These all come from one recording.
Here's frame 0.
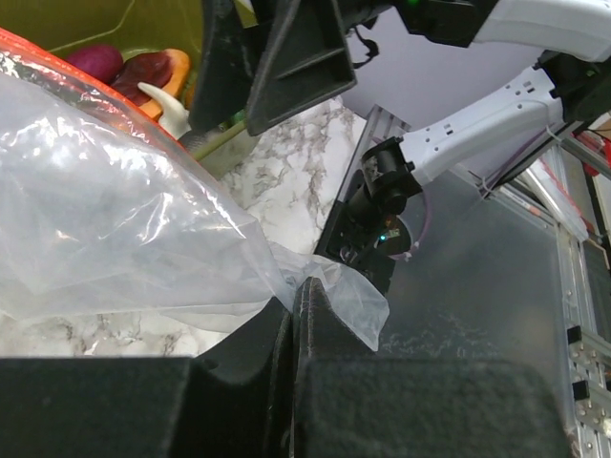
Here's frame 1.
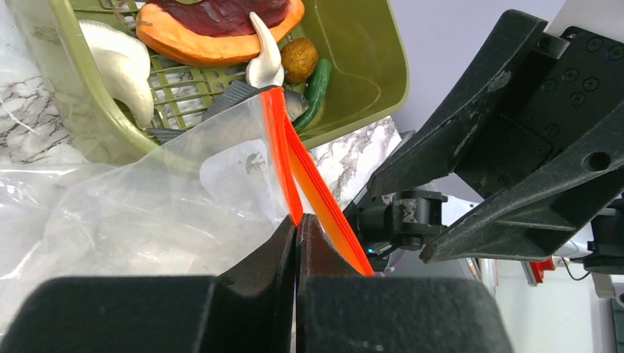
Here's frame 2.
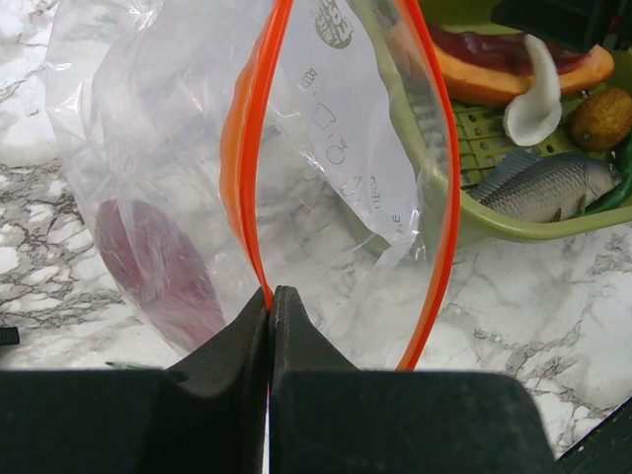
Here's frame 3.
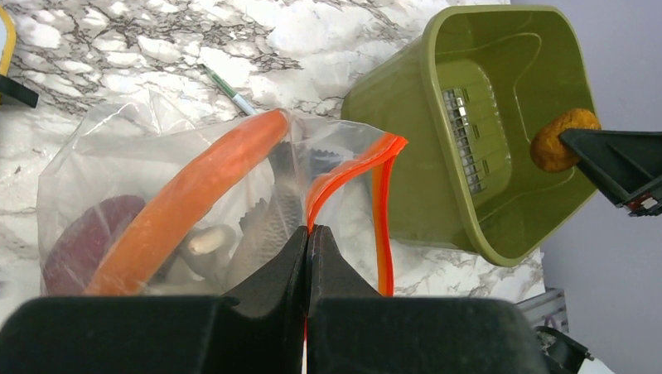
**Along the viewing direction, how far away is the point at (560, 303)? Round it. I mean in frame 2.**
~0.43 m

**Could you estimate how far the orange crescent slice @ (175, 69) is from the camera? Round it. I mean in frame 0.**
~0.61 m

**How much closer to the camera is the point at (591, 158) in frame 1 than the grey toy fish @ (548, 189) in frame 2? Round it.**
0.25 m

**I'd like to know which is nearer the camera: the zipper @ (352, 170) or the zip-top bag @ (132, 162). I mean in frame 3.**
the zipper

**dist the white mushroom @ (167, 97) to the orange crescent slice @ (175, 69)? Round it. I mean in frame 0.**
~0.09 m

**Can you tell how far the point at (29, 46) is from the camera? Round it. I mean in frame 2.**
~0.37 m

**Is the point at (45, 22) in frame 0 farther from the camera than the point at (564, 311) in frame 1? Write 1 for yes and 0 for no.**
0

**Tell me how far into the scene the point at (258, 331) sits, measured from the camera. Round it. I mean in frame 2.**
~0.10 m

